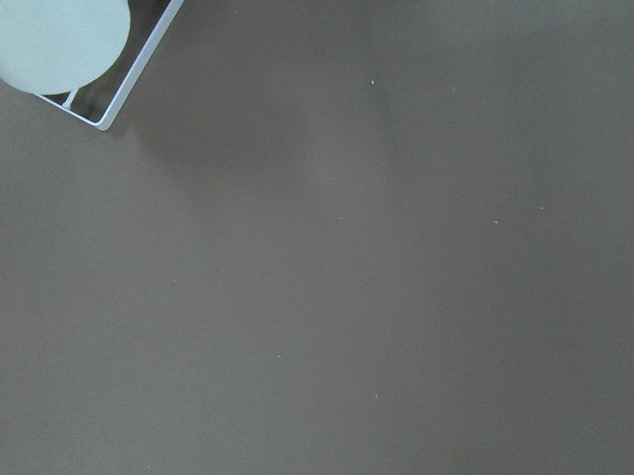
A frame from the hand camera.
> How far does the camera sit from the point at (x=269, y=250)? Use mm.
332
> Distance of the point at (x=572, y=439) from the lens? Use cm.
34.6
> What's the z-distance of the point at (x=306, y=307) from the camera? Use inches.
13.1
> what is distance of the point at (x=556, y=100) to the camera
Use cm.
35.1
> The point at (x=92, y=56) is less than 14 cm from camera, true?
no
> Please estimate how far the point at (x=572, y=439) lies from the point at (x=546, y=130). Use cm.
22.6
